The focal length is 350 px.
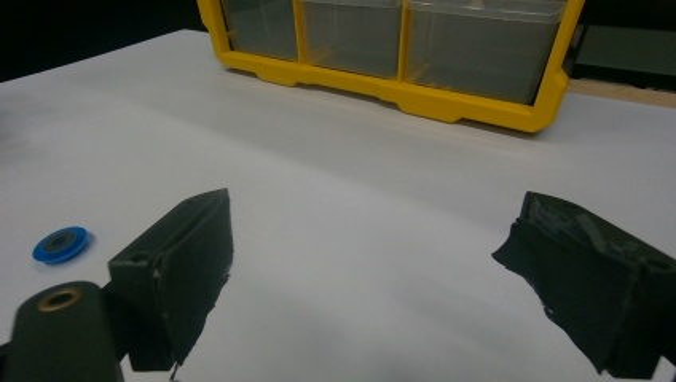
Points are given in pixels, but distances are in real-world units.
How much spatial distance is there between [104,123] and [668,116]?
54.2 cm

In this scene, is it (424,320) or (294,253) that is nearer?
(424,320)

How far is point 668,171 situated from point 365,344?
10.19 inches

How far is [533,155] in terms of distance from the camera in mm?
277

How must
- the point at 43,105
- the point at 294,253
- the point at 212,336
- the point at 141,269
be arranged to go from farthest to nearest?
the point at 43,105
the point at 294,253
the point at 212,336
the point at 141,269

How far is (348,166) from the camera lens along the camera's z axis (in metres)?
0.278

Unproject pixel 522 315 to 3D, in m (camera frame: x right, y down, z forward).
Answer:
(0.092, 0.063, 0.171)

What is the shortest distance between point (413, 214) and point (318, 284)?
0.082m

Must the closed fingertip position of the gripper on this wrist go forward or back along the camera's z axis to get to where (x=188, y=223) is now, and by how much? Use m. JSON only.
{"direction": "back", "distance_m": 0.038}

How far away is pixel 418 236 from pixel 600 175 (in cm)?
15.1

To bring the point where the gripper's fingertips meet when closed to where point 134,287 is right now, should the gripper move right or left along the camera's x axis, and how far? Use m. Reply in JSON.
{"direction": "left", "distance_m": 0.045}

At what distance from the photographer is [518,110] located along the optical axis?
283 mm

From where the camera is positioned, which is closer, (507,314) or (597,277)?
(597,277)

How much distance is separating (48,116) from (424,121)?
0.407 metres

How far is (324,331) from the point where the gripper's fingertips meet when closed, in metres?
0.087

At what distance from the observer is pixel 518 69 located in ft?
0.902

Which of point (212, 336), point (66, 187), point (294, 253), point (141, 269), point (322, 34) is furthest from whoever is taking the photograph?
point (322, 34)

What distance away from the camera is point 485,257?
0.201 m

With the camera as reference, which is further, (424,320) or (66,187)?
(66,187)

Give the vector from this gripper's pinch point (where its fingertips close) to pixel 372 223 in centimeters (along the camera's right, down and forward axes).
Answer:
(1.4, 1.5, 11.5)

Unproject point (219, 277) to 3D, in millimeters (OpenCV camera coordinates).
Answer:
(-29, 21, 85)

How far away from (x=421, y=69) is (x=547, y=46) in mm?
102

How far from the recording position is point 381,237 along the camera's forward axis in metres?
0.217

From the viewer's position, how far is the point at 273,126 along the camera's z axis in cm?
33.6

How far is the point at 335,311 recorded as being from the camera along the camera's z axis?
0.587 feet

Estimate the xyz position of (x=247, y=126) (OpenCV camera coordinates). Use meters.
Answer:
(-0.087, -0.062, 0.338)

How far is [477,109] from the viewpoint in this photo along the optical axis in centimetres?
29.8
